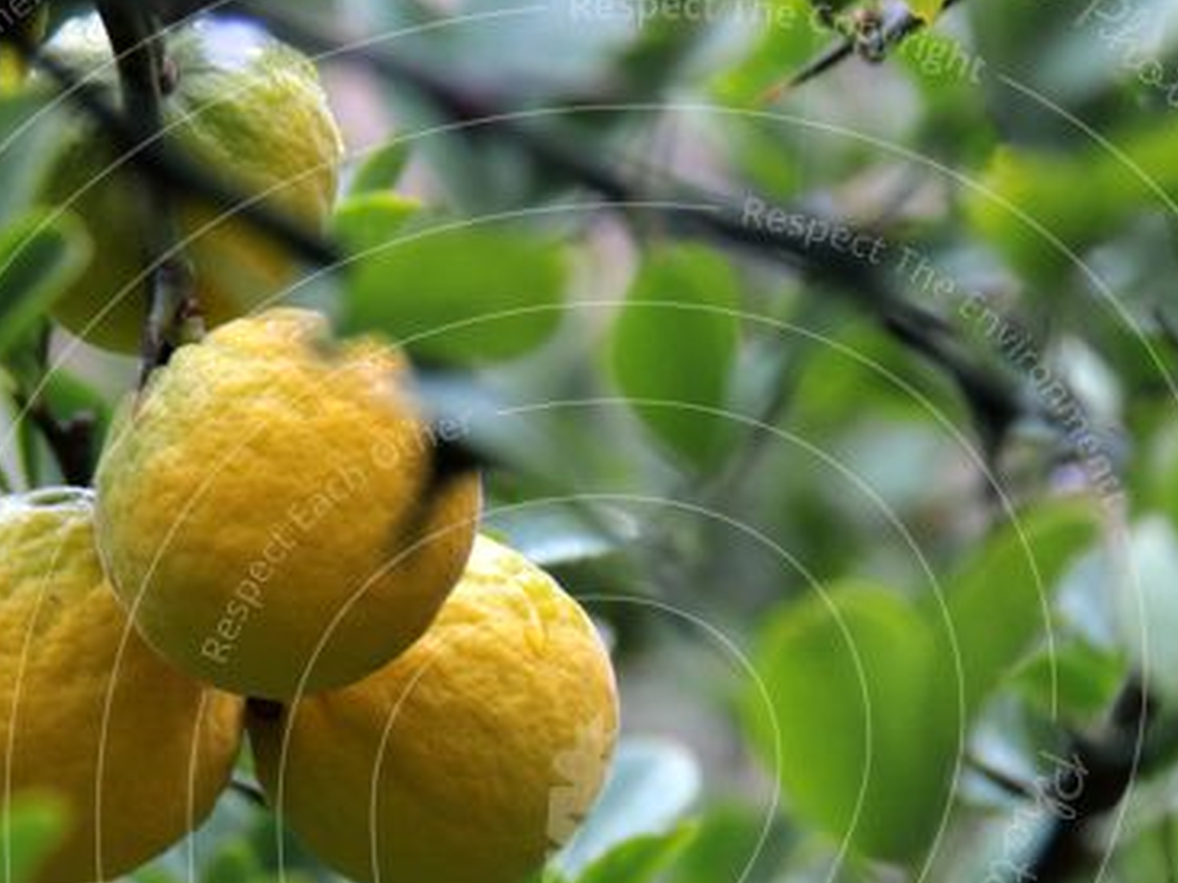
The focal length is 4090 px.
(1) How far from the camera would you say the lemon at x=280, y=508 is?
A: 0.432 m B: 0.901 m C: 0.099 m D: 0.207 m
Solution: A
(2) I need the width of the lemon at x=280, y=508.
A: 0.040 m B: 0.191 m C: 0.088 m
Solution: A
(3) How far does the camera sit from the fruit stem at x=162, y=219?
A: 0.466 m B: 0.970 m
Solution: A
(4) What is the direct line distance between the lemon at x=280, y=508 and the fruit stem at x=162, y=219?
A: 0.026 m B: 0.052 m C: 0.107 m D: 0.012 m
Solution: B
